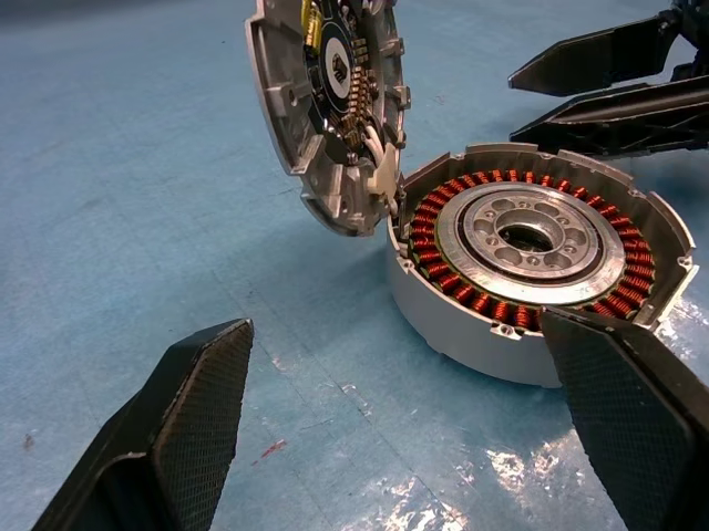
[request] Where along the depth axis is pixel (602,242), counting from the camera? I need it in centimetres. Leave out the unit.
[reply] 14.3
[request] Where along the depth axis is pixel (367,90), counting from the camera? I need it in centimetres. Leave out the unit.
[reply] 13.9
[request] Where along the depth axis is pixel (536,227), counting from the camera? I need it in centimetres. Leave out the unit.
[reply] 15.2
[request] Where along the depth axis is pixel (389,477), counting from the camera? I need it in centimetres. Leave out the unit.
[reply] 12.2
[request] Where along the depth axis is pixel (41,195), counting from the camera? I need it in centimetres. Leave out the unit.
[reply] 21.3
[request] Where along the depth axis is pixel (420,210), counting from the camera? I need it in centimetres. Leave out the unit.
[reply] 15.9
